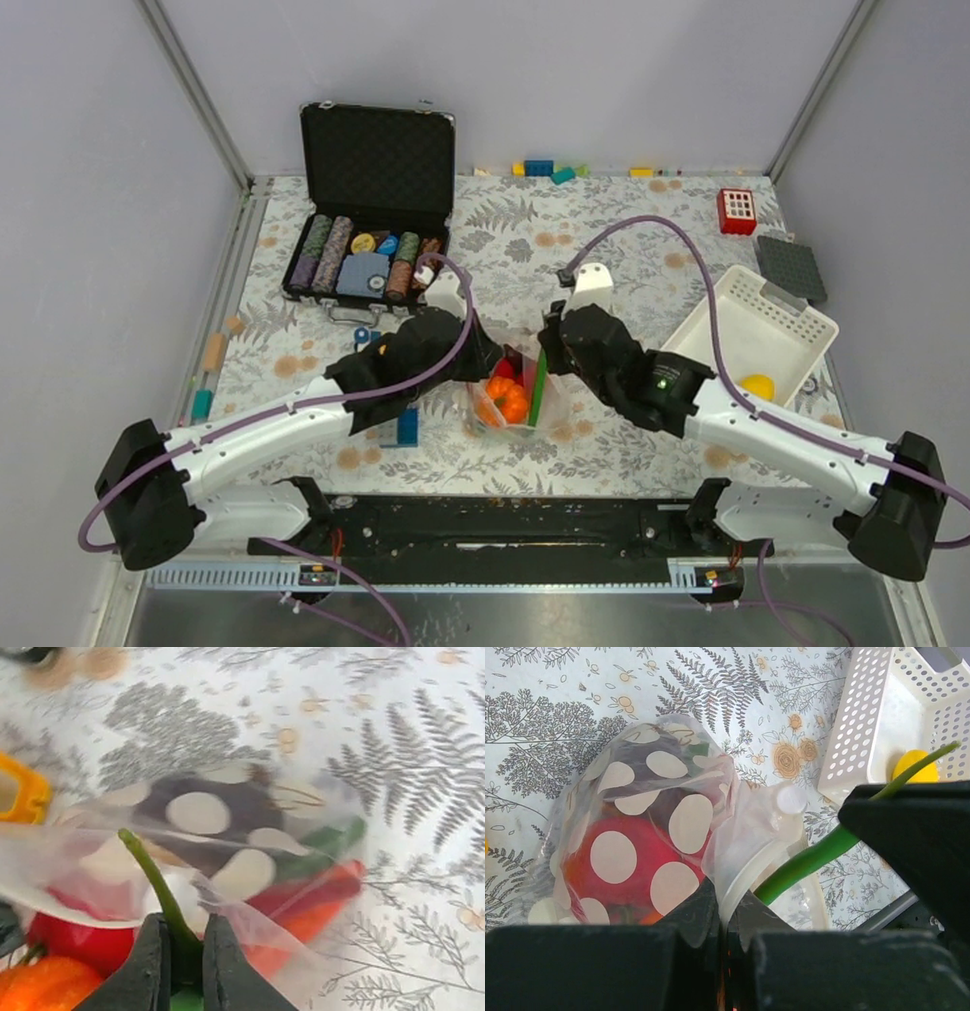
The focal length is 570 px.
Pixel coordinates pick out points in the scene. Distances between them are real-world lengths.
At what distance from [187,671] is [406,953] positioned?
0.745 ft

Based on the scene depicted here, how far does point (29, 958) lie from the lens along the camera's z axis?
0.741 feet

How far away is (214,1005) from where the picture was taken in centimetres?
8.7

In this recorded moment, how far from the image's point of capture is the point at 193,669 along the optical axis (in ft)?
1.265

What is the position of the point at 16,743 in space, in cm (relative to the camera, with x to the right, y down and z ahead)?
(-15.8, -6.0, 38.7)

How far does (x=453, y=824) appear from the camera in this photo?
0.341 m

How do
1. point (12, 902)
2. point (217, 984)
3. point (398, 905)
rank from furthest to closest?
point (398, 905)
point (12, 902)
point (217, 984)

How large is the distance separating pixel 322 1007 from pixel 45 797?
0.216m

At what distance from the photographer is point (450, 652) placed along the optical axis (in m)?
0.369

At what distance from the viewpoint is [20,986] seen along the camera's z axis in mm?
213

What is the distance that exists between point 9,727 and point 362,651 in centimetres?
24.3

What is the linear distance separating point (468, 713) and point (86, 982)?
0.274 meters

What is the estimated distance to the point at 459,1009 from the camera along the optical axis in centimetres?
31.4

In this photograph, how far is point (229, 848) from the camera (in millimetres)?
249

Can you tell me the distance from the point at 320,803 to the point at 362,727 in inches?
2.59

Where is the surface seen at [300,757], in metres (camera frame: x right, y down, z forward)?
(0.035, -0.044, 0.362)

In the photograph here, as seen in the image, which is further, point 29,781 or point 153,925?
point 29,781

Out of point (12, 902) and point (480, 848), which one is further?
point (480, 848)

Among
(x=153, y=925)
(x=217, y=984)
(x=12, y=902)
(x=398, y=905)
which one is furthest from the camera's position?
(x=398, y=905)

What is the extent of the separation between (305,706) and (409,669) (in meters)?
0.067

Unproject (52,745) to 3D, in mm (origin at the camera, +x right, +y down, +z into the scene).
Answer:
(-130, -58, 383)

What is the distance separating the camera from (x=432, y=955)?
323mm

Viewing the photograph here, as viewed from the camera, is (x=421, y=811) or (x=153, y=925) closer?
(x=153, y=925)
